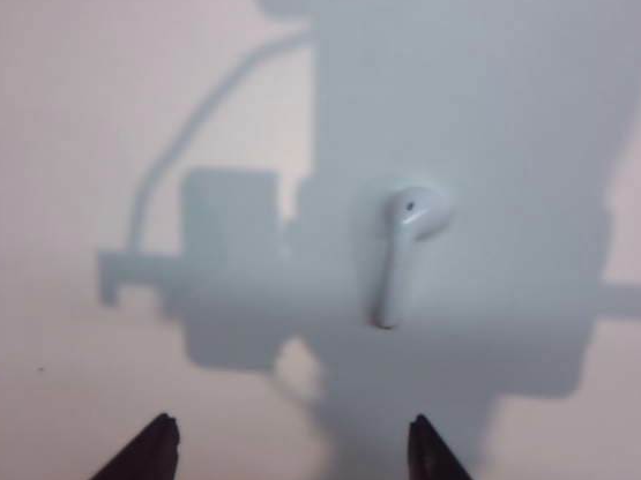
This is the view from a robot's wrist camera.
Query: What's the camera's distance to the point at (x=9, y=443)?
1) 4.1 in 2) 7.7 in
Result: 2
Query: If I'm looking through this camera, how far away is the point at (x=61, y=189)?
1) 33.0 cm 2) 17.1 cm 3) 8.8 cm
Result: 2
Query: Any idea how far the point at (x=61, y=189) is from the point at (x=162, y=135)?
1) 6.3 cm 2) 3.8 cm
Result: 2
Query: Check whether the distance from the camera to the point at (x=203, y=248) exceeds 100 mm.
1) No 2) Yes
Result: 2
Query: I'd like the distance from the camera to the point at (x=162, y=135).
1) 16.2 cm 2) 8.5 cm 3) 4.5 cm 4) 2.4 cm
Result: 1
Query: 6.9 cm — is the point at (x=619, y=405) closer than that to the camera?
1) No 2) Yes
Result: 1
